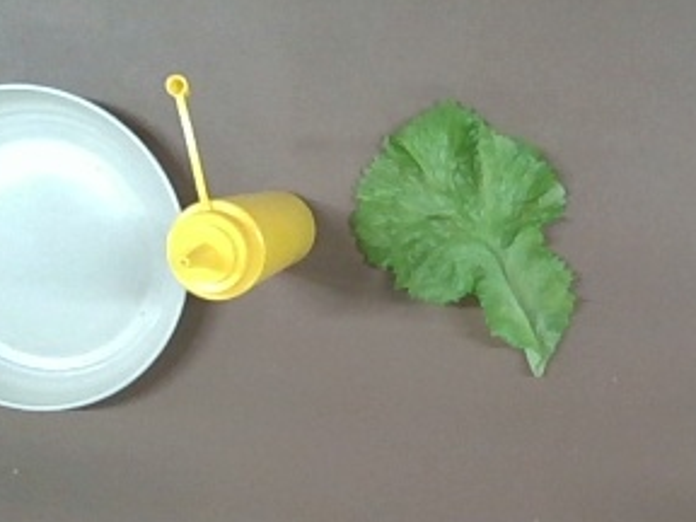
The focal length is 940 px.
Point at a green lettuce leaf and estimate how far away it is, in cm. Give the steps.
Pixel: (460, 196)
Opposite edges: (375, 160), (572, 284)
Size in the image = √((572 - 375)² + (284 - 160)²) = 233 px
Real size ≈ 14.0 cm
Distance = focal length × real size / size in the image = 940 × 14.0 / 233 = 56.5 cm
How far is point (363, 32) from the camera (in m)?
0.56
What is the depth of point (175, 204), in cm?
55.5
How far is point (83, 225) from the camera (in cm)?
58.0
